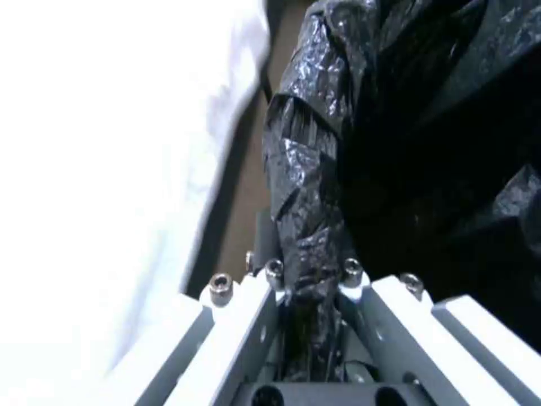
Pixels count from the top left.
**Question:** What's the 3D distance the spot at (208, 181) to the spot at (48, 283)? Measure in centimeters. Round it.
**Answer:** 24 centimeters

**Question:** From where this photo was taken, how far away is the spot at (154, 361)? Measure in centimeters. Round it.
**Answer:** 7 centimeters

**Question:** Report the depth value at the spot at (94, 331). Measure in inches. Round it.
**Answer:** 8 inches

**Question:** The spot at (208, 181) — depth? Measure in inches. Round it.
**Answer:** 16 inches

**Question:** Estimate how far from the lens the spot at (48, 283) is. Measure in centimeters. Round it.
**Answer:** 18 centimeters

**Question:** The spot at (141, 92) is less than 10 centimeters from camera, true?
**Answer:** no

